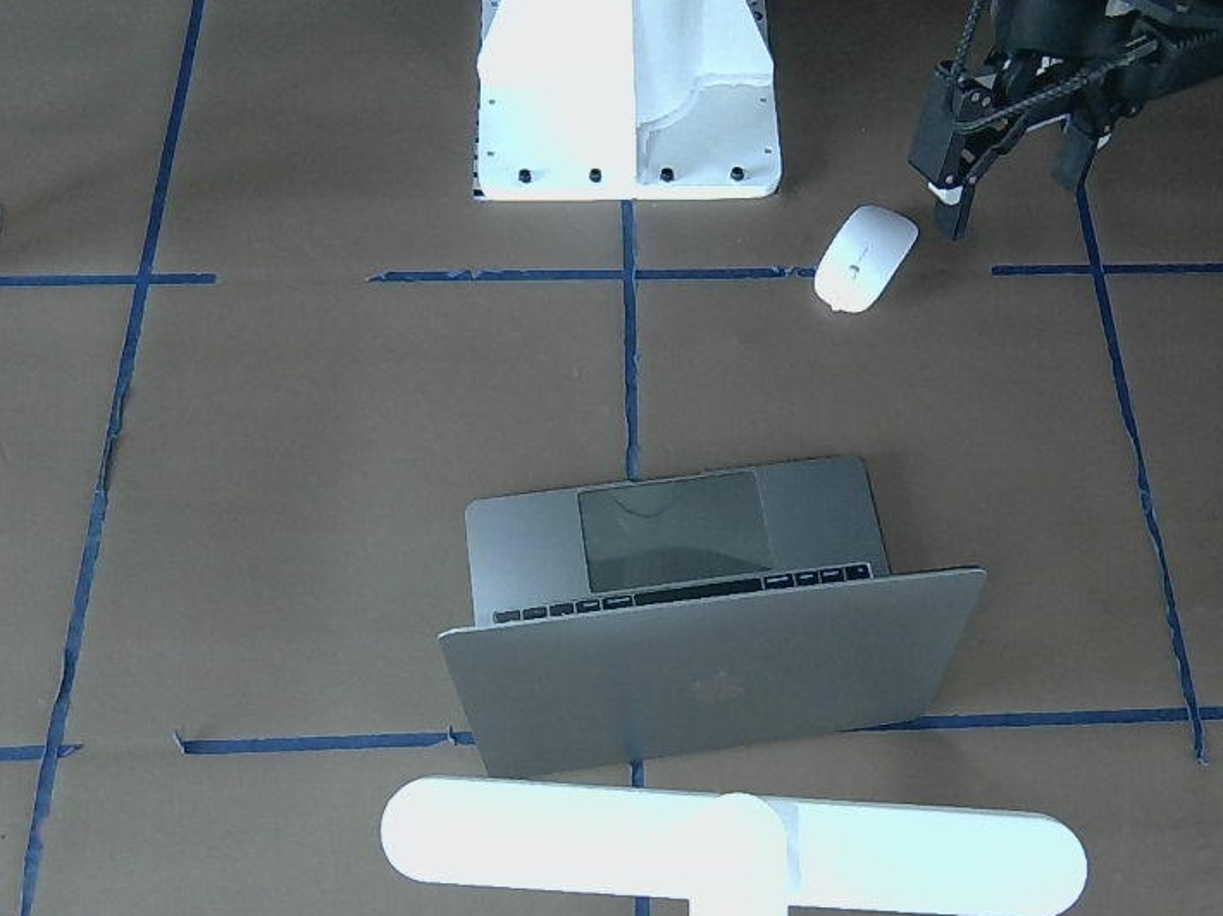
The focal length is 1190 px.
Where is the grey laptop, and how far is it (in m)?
(641, 622), 0.652 m
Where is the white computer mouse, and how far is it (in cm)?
(865, 253), 98.6 cm
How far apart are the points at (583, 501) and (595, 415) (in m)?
0.08
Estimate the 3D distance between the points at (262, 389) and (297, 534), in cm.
13.4
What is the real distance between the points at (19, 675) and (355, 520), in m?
0.25
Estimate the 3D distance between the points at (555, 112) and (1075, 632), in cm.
62.9
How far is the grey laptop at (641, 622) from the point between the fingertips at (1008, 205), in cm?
32.8
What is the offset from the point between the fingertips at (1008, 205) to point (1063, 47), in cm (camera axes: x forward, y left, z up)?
-11.9, 0.2, 3.9
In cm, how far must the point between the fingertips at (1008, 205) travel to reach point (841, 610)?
26.1
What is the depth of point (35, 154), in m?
1.02
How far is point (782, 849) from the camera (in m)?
0.47
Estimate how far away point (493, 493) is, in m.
0.91
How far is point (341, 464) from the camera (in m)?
0.92
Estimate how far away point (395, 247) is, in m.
1.00
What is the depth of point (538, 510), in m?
0.89
